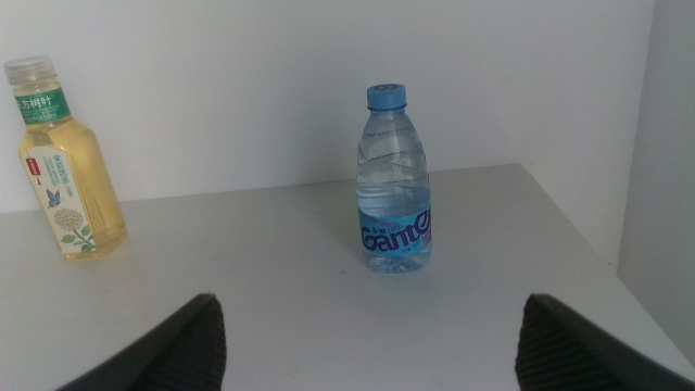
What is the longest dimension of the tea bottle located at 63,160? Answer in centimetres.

approx. 20.4 centimetres

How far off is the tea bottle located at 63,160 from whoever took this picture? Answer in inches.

approx. 18.8 inches

